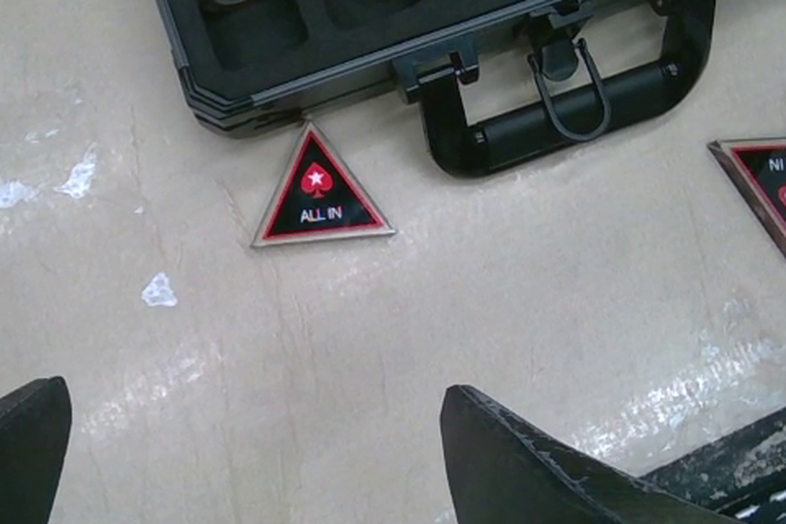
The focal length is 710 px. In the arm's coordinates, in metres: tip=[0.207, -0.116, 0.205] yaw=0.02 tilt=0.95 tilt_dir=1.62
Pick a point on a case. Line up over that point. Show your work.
Case: at (321, 46)
Where the gripper would land: (290, 372)
Offset right in the picture ~ 0.015 m
Offset up in the picture ~ 0.139 m
Picture right, in the arm's axes = (cos(yaw), sin(yaw)) = (cos(0.02), sin(0.02)) = (1.000, 0.020)
Picture up, in the arm's axes = (-sin(yaw), cos(yaw)) = (-0.020, 1.000)
Move = offset right * picture right + offset up * picture up = 0.015 * (1.000, 0.020) + 0.139 * (-0.020, 1.000) = (0.012, 0.139) m
New position = tip + move = (0.207, -0.116) + (0.012, 0.139) = (0.219, 0.023) m
Distance to move = sqrt(0.012**2 + 0.139**2) = 0.140 m
Lined up already (within 0.02 m)? 0.140 >= 0.02, so no
